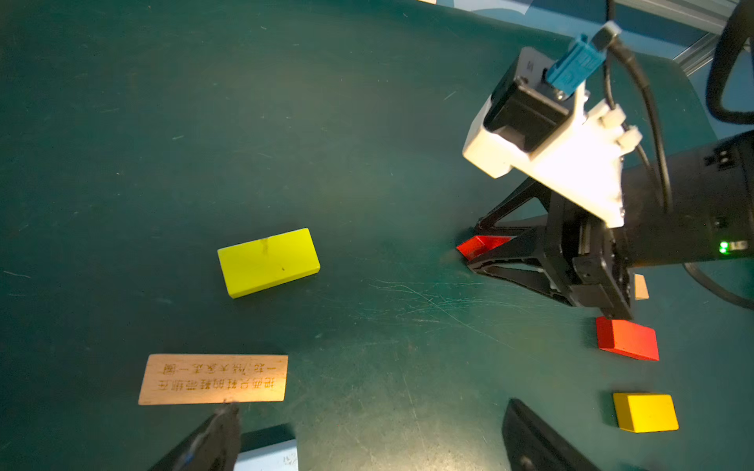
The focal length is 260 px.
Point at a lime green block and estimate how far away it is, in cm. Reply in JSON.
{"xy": [260, 263], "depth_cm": 17.5}
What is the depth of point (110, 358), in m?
0.148
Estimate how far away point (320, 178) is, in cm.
21.1
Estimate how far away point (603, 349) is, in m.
0.248
